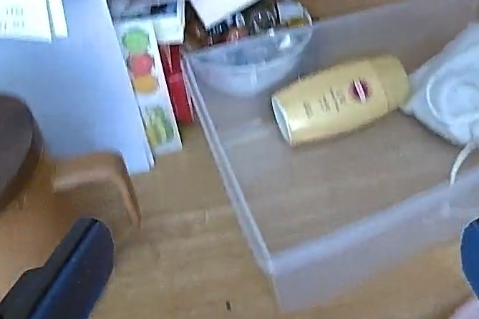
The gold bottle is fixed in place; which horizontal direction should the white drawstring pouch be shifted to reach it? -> Left
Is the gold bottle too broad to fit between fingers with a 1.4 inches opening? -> Yes
